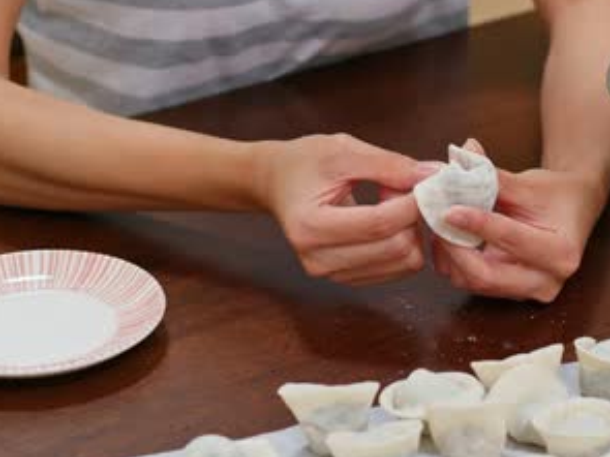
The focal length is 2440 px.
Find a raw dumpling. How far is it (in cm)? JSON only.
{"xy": [429, 391], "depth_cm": 127.8}
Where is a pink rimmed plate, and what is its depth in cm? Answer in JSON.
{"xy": [38, 315], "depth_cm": 137.9}
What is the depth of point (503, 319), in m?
1.379
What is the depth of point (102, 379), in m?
1.329
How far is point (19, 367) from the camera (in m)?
1.323
